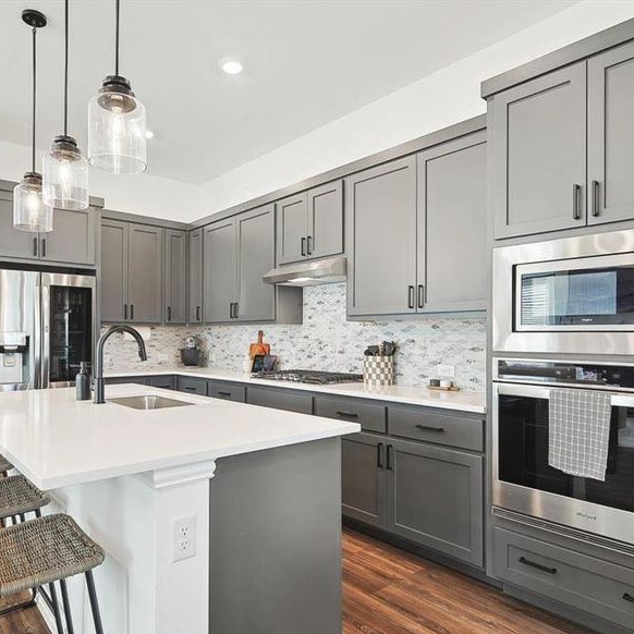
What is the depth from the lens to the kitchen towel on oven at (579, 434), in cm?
200.4
